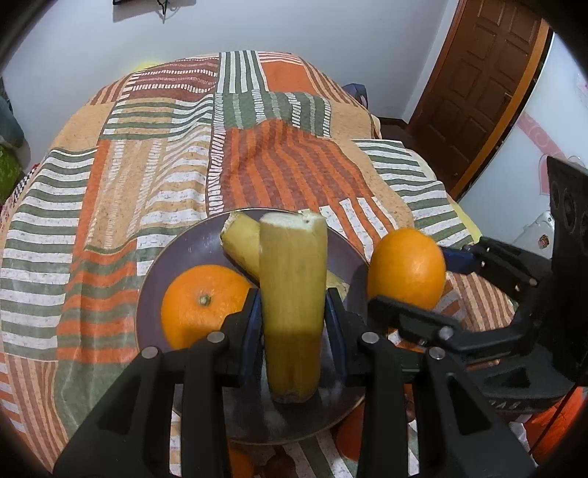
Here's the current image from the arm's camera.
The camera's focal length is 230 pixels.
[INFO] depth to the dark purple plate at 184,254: 0.172 meters.
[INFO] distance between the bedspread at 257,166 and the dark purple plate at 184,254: 0.140 meters.
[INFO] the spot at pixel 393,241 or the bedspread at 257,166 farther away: The bedspread at 257,166.
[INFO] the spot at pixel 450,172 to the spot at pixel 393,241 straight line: 1.963 meters.
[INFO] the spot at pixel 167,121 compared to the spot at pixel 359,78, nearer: The spot at pixel 167,121.
